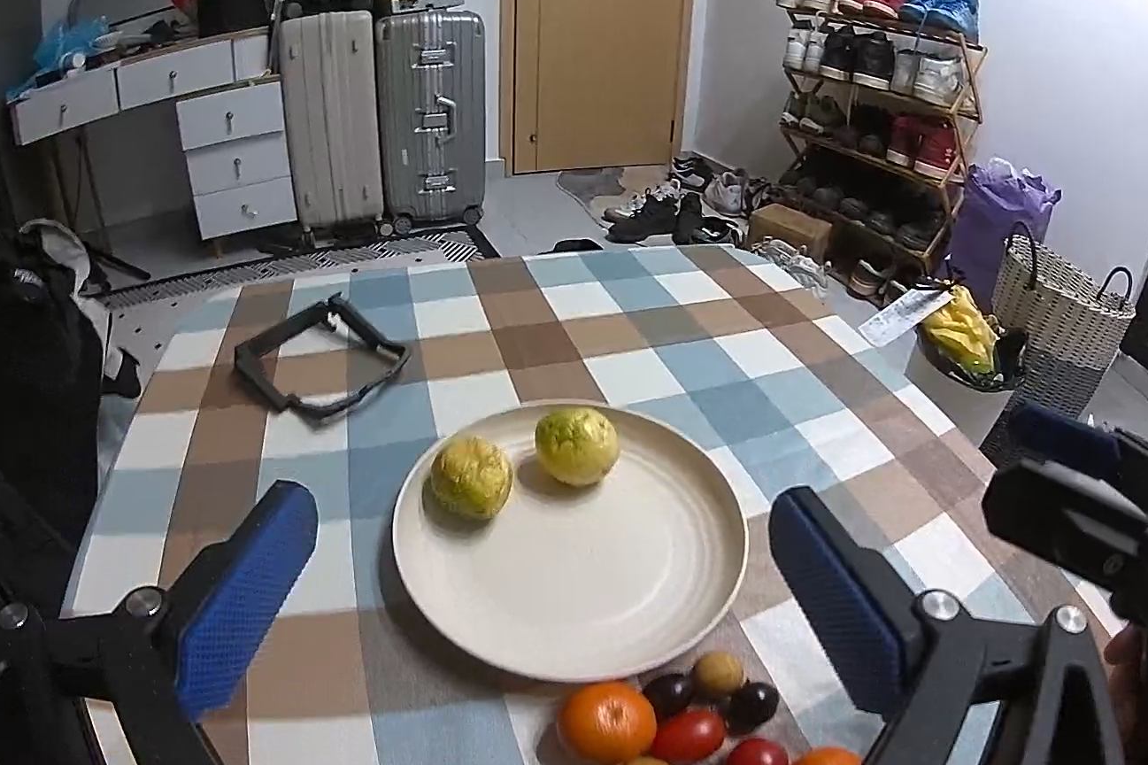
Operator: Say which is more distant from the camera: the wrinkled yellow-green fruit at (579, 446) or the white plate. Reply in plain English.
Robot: The wrinkled yellow-green fruit is the more distant one.
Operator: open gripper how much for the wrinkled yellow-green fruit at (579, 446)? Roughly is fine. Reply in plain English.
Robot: My estimate is 53 mm.
